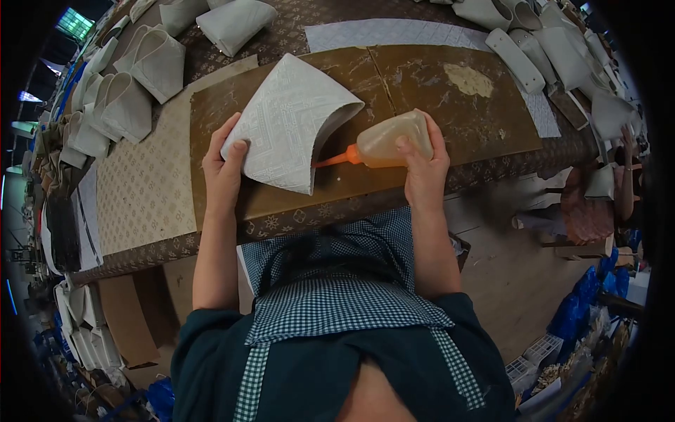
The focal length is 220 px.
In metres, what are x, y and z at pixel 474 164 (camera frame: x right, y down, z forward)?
(0.278, -0.089, 0.338)

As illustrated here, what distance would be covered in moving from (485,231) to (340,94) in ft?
3.84

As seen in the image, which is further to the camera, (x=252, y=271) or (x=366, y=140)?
(x=252, y=271)

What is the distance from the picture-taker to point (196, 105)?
366mm

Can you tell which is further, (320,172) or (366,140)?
(320,172)

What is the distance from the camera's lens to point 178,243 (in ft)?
1.20

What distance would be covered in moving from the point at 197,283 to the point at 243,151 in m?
0.22

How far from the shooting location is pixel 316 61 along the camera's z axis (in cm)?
35.6

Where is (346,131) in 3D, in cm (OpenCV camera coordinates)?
(2.9, -13.6, 35.2)

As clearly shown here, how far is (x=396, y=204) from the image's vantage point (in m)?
0.36

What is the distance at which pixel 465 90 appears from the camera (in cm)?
33.5

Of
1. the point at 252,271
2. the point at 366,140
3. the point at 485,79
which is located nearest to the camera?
the point at 366,140

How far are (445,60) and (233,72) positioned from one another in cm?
47.0

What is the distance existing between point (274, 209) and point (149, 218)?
0.33 m

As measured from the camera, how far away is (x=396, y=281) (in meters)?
0.42

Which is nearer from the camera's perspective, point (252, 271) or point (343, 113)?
point (343, 113)

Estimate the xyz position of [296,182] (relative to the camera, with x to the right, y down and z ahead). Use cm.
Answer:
(-4.6, -3.9, 29.5)

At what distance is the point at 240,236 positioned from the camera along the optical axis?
357mm

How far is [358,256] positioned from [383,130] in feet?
1.06

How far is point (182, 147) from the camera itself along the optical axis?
0.37 m

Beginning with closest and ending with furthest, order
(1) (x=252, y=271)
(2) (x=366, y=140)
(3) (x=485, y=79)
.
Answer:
(2) (x=366, y=140), (3) (x=485, y=79), (1) (x=252, y=271)

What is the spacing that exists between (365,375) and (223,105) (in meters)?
0.50

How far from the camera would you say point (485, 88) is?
33.1cm
